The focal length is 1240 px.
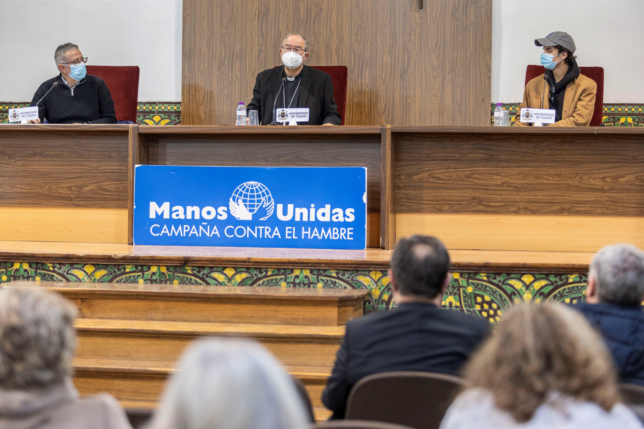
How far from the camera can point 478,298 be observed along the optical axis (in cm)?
505

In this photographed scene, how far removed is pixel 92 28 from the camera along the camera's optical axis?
10477mm

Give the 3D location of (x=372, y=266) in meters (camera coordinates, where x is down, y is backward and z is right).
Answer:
(0.21, -5.11, 0.21)

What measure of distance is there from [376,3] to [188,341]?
18.6 feet

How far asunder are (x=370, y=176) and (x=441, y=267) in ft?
12.1

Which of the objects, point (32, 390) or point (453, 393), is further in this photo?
point (453, 393)

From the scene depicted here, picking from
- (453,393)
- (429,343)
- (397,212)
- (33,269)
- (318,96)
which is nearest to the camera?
(453,393)

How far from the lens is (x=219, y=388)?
126 cm

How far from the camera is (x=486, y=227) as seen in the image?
20.9ft

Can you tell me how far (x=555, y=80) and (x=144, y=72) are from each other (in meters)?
3.97

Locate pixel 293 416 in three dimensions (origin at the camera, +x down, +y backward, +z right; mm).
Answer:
(213, -1304, -30)

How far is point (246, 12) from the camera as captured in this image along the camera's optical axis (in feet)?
32.8

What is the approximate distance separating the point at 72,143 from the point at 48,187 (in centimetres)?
28

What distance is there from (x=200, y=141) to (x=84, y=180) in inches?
26.6

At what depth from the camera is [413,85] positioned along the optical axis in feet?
32.0

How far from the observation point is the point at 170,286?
17.0 feet

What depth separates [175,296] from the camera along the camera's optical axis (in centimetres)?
490

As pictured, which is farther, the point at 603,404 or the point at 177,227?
the point at 177,227

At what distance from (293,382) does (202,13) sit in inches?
308

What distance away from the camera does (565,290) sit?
5.01 metres

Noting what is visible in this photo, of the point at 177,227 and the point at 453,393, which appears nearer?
the point at 453,393

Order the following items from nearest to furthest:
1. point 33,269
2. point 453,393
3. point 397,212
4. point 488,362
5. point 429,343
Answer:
point 488,362, point 453,393, point 429,343, point 33,269, point 397,212

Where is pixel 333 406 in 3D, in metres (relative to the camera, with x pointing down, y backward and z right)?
(0.46, -2.97, 0.03)
